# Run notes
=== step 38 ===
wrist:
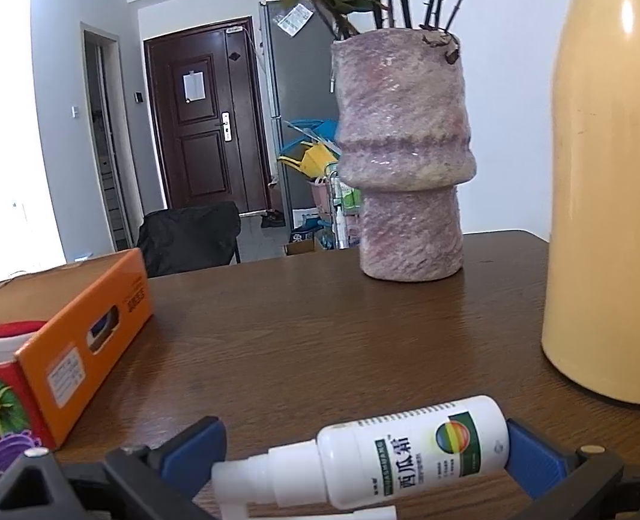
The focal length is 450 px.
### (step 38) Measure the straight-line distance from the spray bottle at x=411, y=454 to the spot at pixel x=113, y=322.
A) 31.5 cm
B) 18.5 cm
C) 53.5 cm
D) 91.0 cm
A)

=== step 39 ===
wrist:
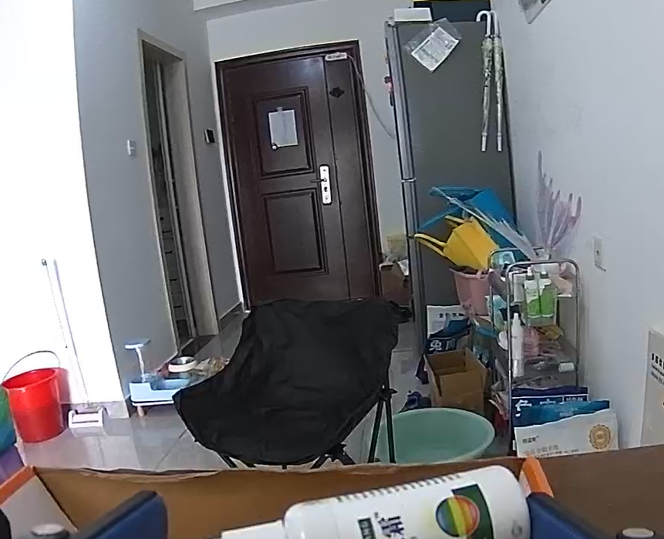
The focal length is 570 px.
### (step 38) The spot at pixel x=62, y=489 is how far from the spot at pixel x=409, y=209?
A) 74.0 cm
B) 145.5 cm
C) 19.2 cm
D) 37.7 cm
D)

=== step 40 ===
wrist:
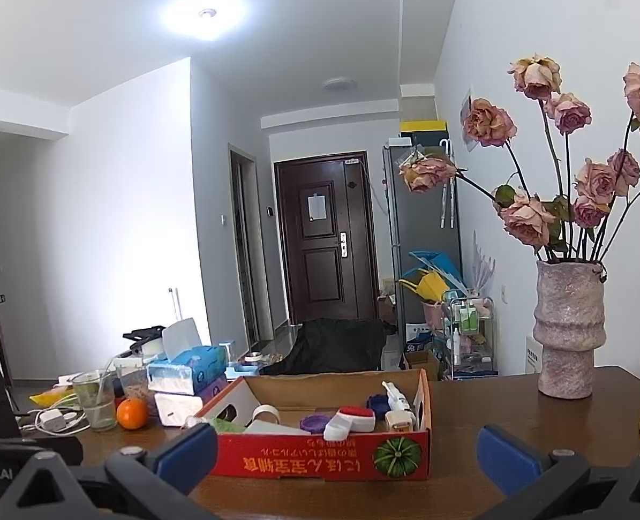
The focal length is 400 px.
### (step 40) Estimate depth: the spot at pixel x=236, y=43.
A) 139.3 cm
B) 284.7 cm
B)

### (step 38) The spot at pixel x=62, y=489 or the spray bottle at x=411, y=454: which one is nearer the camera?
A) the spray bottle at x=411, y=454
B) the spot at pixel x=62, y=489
B)

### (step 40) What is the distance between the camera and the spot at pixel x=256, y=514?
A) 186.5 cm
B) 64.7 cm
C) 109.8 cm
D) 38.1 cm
D)

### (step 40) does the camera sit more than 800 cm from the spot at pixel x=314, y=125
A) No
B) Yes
A)

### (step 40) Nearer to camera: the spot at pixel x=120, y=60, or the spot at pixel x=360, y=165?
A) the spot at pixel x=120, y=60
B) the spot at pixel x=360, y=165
A)

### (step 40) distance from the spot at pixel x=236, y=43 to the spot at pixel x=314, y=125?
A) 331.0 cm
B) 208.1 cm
B)

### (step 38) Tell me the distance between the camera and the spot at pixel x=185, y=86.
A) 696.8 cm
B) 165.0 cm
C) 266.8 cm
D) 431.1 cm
D)

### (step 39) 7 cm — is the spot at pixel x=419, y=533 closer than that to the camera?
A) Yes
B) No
B)

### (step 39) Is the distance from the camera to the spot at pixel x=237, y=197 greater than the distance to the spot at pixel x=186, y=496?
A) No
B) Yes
B)

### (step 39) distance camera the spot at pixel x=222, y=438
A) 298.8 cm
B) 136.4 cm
B)

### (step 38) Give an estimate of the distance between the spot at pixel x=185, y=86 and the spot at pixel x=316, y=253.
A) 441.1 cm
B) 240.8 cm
A)

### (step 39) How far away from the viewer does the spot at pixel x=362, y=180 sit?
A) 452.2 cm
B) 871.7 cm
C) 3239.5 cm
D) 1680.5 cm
A)

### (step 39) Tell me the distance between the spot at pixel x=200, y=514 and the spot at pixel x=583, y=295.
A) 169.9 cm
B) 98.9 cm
A)

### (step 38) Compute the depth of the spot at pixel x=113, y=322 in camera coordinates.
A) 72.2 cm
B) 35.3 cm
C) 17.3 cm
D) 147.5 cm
B)

